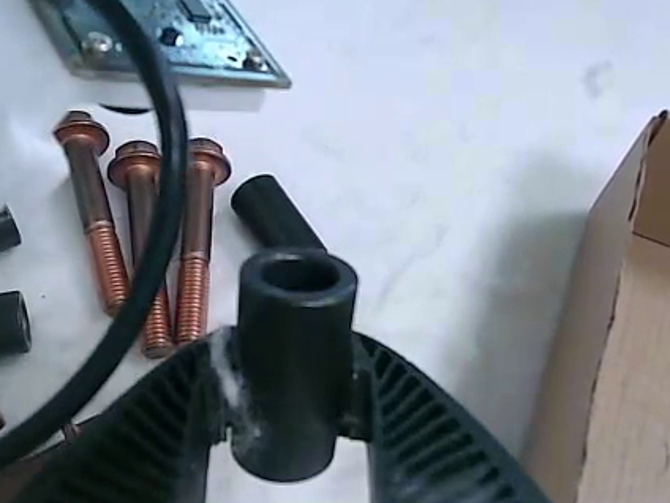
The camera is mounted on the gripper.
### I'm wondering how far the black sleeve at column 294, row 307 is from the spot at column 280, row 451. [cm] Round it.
About 3 cm apart.

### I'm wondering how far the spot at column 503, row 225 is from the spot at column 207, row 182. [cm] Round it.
About 11 cm apart.

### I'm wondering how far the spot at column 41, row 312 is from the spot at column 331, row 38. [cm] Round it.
About 18 cm apart.

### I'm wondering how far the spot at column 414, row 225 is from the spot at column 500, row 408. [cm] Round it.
About 8 cm apart.

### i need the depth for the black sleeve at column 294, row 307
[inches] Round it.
I'd estimate 5 in.

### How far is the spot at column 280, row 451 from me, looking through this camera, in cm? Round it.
Roughly 13 cm.

